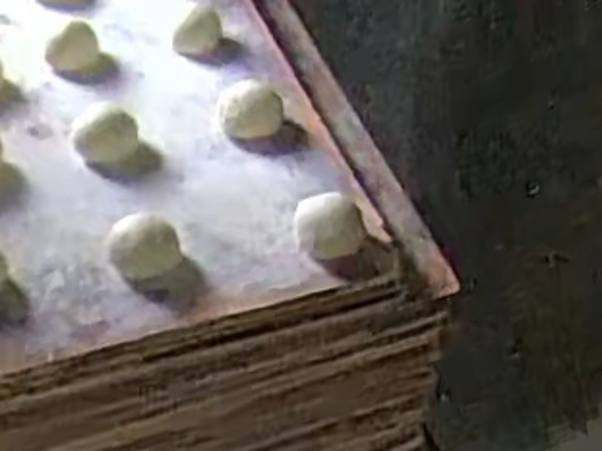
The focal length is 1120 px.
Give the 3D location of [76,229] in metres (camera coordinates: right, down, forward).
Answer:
(-0.107, 0.002, 0.537)

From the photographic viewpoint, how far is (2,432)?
1.623 feet

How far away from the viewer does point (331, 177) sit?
0.58m

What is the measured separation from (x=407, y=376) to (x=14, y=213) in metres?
0.21

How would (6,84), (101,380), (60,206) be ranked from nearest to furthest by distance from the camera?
(101,380), (60,206), (6,84)

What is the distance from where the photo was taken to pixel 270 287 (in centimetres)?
51.3

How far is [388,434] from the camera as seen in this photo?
0.60 m

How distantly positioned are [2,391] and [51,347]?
27 millimetres

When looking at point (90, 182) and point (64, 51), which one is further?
point (64, 51)

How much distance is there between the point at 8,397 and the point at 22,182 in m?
0.13

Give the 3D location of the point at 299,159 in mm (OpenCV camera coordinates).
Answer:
(-1, -35, 591)

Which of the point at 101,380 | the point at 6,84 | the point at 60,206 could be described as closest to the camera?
the point at 101,380

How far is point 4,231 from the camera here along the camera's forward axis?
53.4 centimetres

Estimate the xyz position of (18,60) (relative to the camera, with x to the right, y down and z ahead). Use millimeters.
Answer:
(-162, -94, 645)

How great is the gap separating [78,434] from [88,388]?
1.19 inches

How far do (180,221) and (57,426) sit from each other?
0.11m

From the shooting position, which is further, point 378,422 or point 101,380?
point 378,422

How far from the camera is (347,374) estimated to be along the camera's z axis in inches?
21.75

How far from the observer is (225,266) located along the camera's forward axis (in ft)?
1.71

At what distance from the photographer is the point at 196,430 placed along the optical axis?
0.54m

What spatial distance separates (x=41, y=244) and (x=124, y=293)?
2.07 inches

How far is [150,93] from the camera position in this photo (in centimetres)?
62.5

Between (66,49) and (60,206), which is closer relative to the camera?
(60,206)
